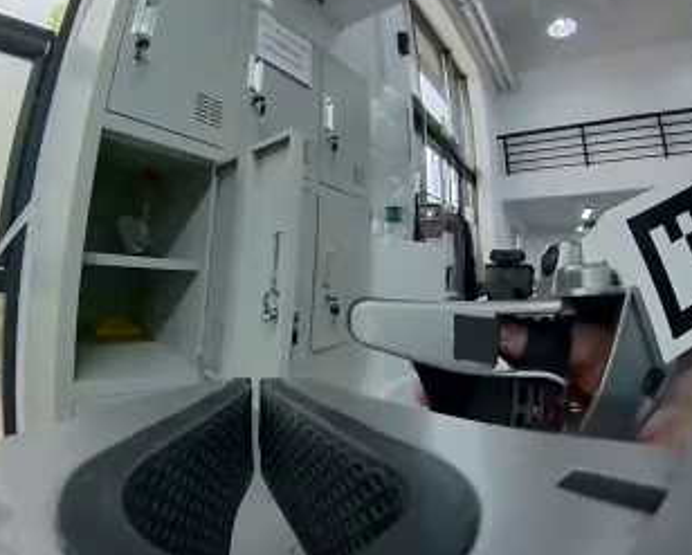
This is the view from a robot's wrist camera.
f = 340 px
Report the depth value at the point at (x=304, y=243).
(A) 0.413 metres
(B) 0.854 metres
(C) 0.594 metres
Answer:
(B)
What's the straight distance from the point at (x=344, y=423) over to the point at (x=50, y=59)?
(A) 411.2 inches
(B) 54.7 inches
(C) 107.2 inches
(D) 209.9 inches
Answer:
(B)
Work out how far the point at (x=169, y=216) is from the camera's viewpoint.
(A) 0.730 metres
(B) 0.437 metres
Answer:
(A)
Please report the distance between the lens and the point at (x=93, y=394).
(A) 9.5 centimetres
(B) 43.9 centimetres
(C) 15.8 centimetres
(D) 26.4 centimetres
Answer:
(B)
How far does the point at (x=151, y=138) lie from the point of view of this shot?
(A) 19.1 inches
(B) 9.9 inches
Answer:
(A)
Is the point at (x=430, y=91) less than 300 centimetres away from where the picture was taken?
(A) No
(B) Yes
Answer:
(A)
